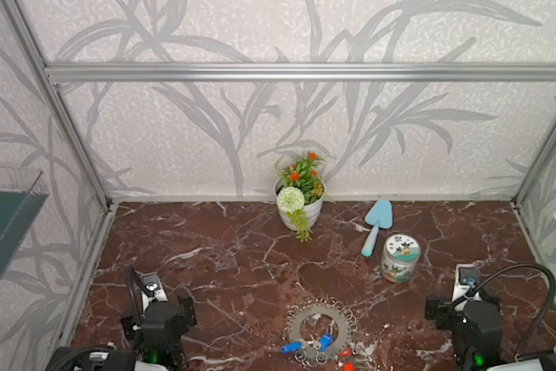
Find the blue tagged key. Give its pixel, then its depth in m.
(325, 342), 0.961 m
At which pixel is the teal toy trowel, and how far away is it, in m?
(381, 214), 1.194 m
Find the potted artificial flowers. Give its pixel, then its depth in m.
(299, 188), 1.051 m
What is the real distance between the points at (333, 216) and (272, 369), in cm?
47.0
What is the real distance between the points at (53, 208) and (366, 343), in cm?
79.7
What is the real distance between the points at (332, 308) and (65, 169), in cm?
74.8
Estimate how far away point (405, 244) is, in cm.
103.2
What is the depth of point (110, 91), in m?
1.025
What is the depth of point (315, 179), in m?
1.087
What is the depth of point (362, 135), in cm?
113.4
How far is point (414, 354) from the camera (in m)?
0.946
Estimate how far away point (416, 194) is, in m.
1.291
